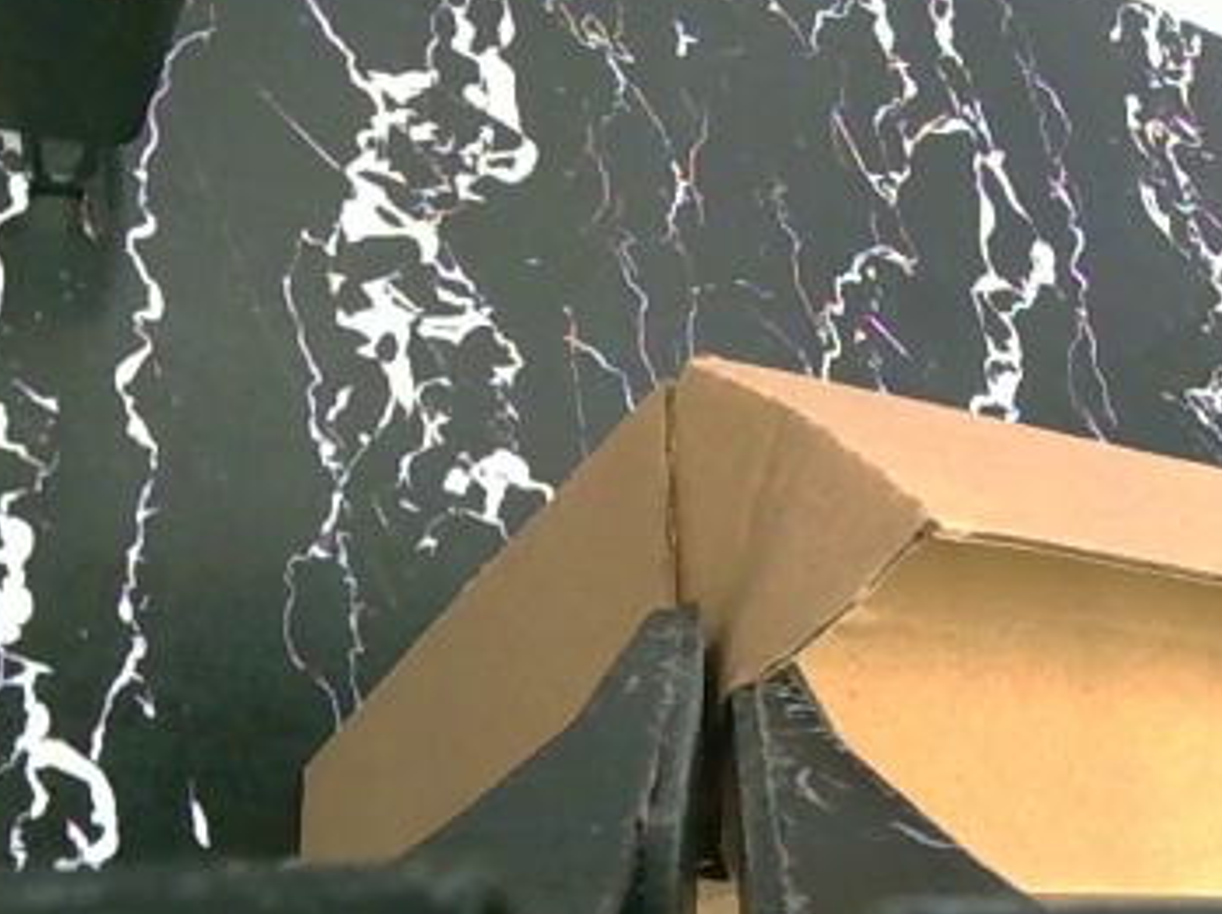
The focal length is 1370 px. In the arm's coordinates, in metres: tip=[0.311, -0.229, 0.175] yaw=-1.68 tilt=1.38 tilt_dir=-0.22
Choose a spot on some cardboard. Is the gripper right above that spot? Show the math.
Cardboard: pixel (1146, 674)
Spot straight below the gripper: (719, 669)
Error right in the picture ≈ 0.063 m
Error up in the picture ≈ 0.010 m
Picture right, in the arm's axes = (cos(yaw), sin(yaw)) = (cos(-1.68), sin(-1.68)) = (-0.109, -0.994)
Picture up, in the arm's axes = (-sin(yaw), cos(yaw)) = (0.994, -0.109)
Move = error right * picture right + error up * picture up = 0.063 * (-0.109, -0.994) + 0.010 * (0.994, -0.109) = (0.003, -0.064) m
Goal = tip + move = (0.311, -0.229) + (0.003, -0.064) = (0.314, -0.293) m
Distance to move = sqrt(0.003^2 + (-0.064)^2) = 0.064 m
Lined up (within 0.02 m)? 0.064 >= 0.02, so no
